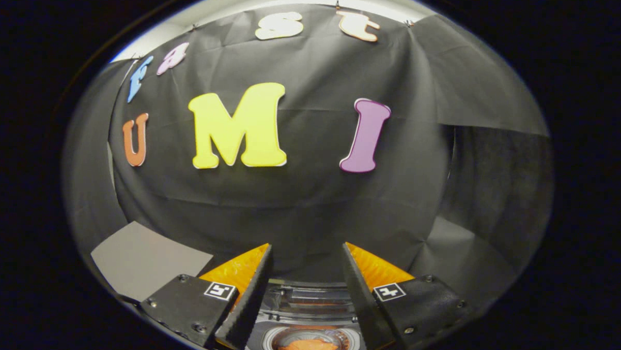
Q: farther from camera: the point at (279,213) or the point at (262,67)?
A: The point at (279,213)
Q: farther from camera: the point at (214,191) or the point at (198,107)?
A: The point at (214,191)
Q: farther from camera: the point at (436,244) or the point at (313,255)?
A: The point at (313,255)
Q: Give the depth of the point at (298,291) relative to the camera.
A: About 0.219 meters
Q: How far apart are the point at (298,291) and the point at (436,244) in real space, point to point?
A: About 0.576 meters
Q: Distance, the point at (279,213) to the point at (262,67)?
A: About 0.608 meters
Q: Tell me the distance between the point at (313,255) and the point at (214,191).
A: About 0.543 meters
